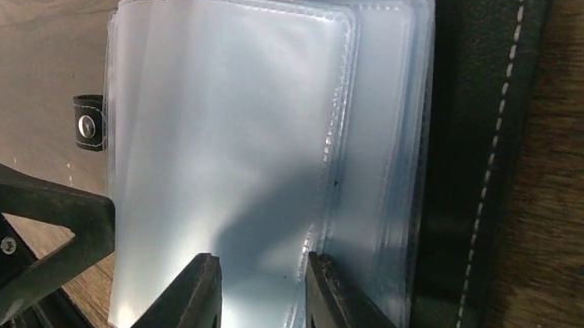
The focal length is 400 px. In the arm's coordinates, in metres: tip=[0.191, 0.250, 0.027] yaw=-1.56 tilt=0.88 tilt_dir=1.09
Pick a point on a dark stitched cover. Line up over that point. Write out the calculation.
Dark stitched cover: pixel (489, 136)
Where the gripper would land: (264, 278)
Gap right in the picture: about 0.044 m
Gap up in the picture: about 0.036 m
Picture right, in the arm's axes = (cos(yaw), sin(yaw)) = (cos(-1.56), sin(-1.56)) = (0.011, -1.000)
Picture up, in the arm's axes = (-sin(yaw), cos(yaw)) = (1.000, 0.011)
Move = gap right * picture right + gap up * picture up = 0.044 * (0.011, -1.000) + 0.036 * (1.000, 0.011) = (0.036, -0.044) m
New position = tip + move = (0.191, 0.250) + (0.036, -0.044) = (0.227, 0.206) m
Length of the move = sqrt(0.036^2 + (-0.044)^2) = 0.057 m
Lined up before moving (within 0.02 m)? 0.057 >= 0.02, so no
